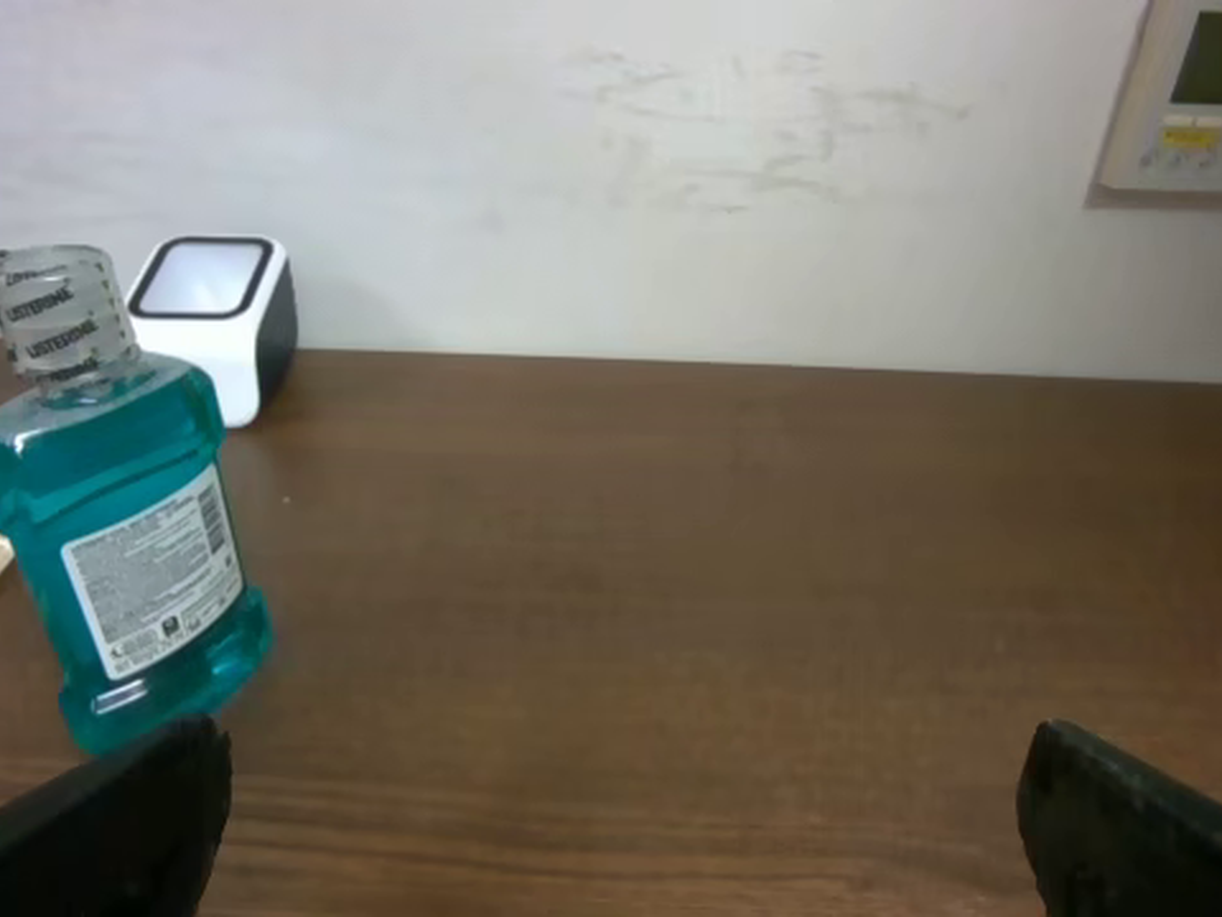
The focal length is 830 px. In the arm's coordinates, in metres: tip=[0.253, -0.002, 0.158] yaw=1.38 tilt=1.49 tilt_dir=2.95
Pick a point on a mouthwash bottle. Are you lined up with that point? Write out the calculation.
Mouthwash bottle: pixel (87, 459)
Where the gripper would land if lowered straight down: below the picture
Gap right in the picture ≈ -0.159 m
Gap up in the picture ≈ 0.149 m
Picture right, in the arm's axes = (cos(yaw), sin(yaw)) = (cos(1.38), sin(1.38)) = (0.190, 0.982)
Picture up, in the arm's axes = (-sin(yaw), cos(yaw)) = (-0.982, 0.190)
Move = gap right × picture right + gap up × picture up = -0.159 × (0.190, 0.982) + 0.149 × (-0.982, 0.190) = (-0.177, -0.128) m
Goal = tip + move = (0.253, -0.002) + (-0.177, -0.128) = (0.076, -0.130) m
Distance to move = √((-0.177)² + (-0.128)²) = 0.218 m
Lined up (within 0.02 m)? 0.218 ≥ 0.02, so no
